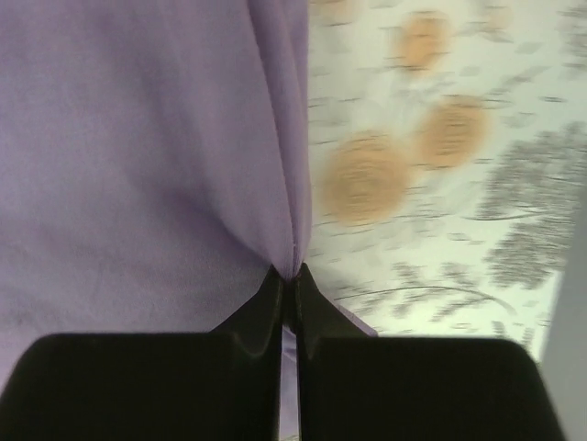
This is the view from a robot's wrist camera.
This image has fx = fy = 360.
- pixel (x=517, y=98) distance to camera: 14.7 cm.
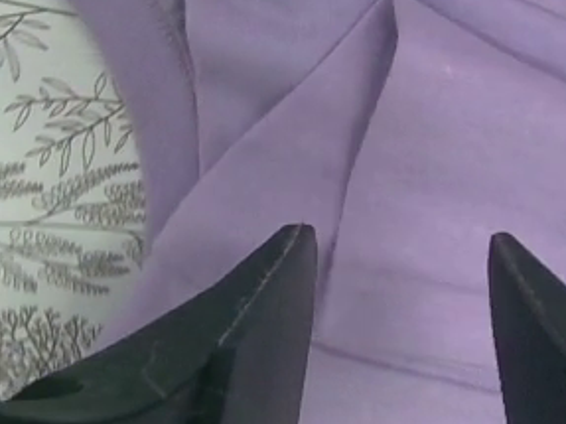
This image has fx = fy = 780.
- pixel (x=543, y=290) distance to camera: 10.5 cm.
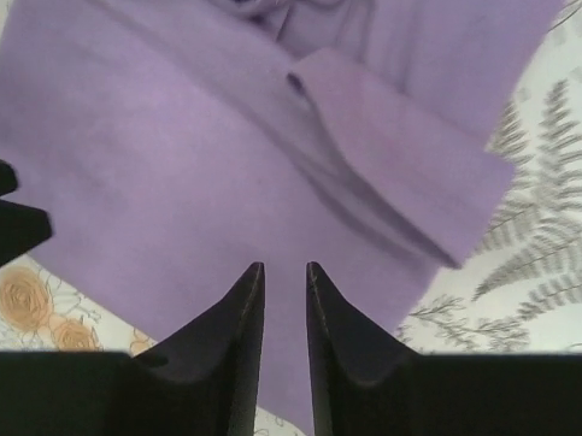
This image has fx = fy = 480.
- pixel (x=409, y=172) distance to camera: 17.4 cm.
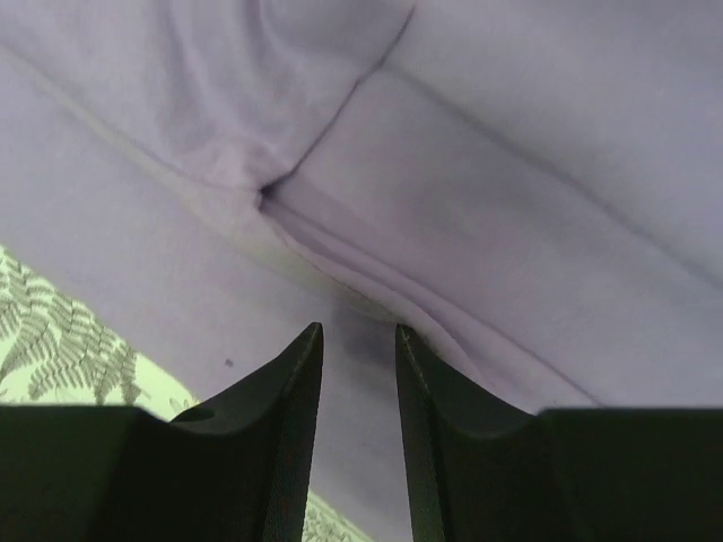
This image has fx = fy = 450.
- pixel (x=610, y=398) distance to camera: 15.0 cm.
